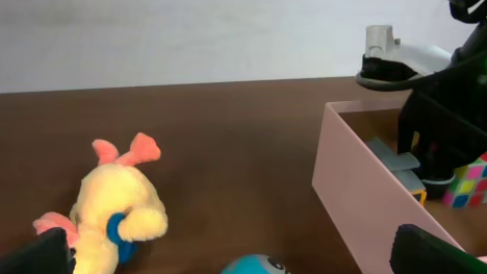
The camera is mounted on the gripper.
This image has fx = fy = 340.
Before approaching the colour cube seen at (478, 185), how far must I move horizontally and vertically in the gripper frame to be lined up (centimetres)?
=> 24.8 to the right / 13.5 down
